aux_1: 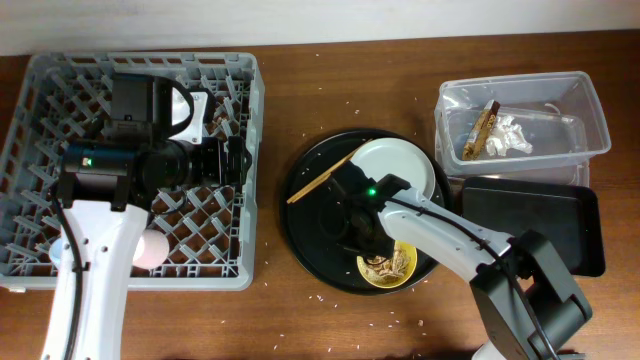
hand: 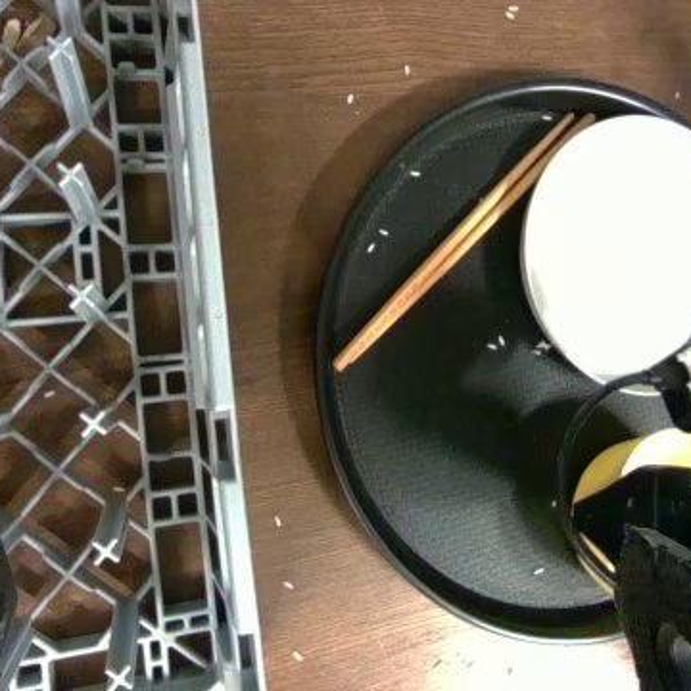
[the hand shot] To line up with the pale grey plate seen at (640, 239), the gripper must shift right.
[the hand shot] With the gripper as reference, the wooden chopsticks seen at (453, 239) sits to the right.
